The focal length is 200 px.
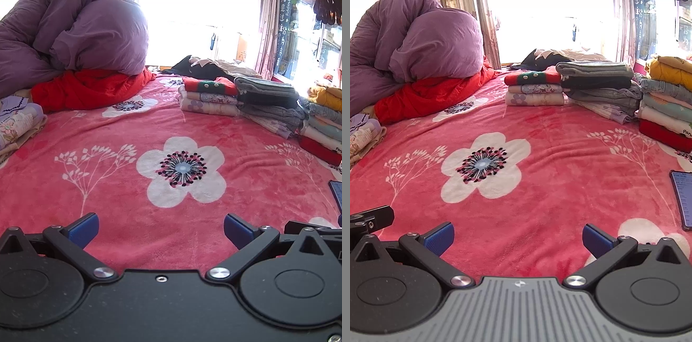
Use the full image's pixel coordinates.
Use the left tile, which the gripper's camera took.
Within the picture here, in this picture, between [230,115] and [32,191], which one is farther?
[230,115]

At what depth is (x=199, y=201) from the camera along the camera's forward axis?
383 mm

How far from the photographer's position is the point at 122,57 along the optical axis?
25.13 inches

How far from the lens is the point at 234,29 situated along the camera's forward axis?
2.668 meters

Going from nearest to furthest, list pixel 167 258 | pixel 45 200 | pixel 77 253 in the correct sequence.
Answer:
1. pixel 77 253
2. pixel 167 258
3. pixel 45 200

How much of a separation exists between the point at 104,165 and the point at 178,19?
3.423 meters

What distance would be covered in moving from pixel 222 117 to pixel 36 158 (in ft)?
1.981

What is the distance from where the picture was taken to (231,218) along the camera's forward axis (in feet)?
0.434

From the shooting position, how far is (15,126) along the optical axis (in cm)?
41.1

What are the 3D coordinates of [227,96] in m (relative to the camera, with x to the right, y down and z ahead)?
(0.202, -0.264, 0.640)

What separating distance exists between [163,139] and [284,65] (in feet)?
7.050

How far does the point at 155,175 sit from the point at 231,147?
0.240 m

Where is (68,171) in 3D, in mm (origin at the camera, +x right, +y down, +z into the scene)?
(-235, 2, 407)

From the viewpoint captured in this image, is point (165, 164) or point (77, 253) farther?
point (165, 164)

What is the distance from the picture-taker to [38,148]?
0.452 meters

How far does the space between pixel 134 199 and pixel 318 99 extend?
627mm

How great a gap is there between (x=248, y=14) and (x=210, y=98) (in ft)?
10.034

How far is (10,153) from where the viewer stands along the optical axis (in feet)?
1.369

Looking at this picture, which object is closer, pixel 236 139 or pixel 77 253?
pixel 77 253

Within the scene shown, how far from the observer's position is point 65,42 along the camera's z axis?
531 millimetres

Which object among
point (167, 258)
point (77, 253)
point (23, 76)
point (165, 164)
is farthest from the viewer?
point (23, 76)

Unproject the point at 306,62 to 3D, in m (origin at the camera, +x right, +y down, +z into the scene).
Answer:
(1.391, -1.088, 1.400)

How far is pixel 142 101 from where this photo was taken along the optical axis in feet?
2.453
